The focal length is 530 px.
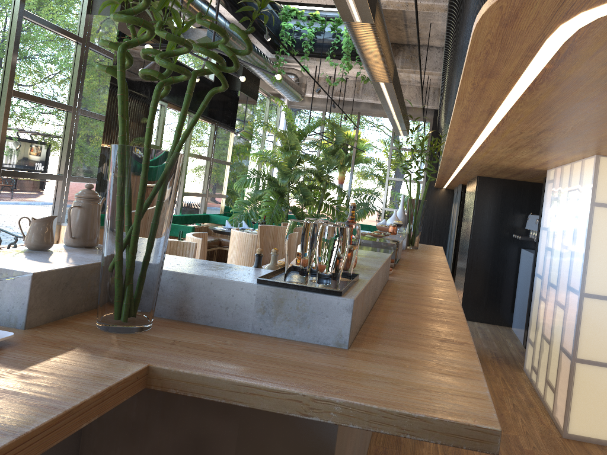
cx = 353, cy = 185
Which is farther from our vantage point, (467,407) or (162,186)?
(162,186)

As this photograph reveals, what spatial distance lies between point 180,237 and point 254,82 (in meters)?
4.74

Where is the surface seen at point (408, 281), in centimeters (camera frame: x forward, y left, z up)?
(312, -32, -57)

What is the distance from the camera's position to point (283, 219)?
9.90 meters

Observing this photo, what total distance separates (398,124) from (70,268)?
4.20 m

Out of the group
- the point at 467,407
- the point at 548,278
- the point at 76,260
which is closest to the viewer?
the point at 467,407

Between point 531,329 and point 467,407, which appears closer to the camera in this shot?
point 467,407

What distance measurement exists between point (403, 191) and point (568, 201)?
9.50 metres

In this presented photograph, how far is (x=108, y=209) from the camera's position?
1.46 m

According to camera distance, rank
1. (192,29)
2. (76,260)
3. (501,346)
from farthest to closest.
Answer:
(192,29) → (501,346) → (76,260)

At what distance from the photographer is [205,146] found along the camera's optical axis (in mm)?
9952

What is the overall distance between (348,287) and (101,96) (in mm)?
5518

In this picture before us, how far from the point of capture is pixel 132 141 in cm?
679

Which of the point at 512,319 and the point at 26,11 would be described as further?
the point at 512,319

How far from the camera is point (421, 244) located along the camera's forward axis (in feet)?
20.4

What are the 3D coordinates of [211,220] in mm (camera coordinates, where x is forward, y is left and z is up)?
(10006, 2695, -659)

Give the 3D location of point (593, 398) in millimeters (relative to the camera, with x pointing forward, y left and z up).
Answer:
(3708, -1693, -1502)

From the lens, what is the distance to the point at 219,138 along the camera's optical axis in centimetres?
1018

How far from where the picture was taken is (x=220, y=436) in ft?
5.35

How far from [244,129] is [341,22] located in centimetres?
289

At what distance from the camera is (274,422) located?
1607 mm

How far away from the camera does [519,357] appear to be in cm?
574

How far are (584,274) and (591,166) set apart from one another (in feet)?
2.58
